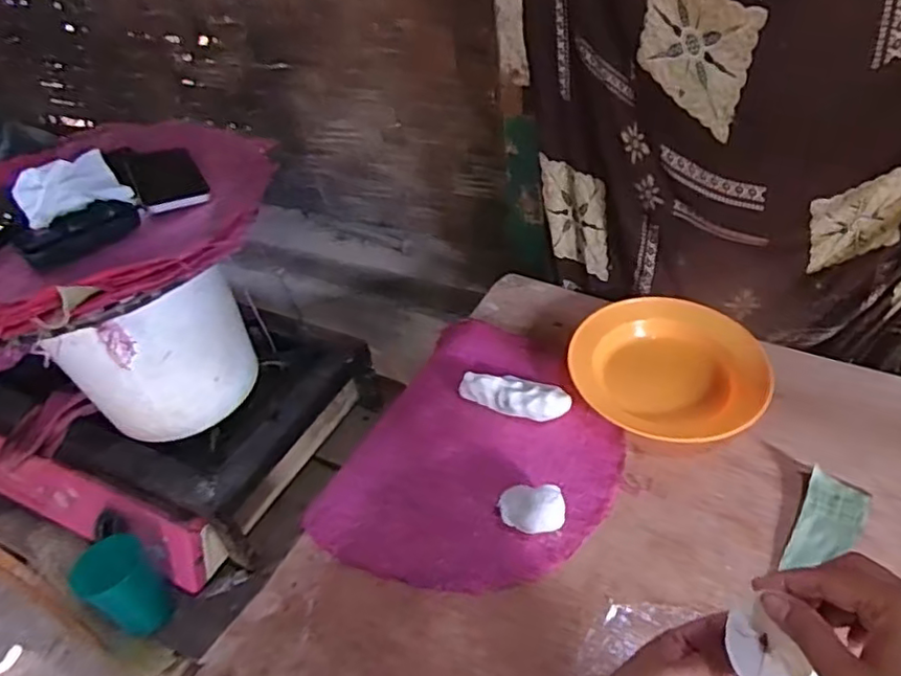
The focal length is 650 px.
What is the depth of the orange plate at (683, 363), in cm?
74.4
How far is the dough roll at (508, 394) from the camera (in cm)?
71.0
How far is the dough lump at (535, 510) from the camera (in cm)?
61.2
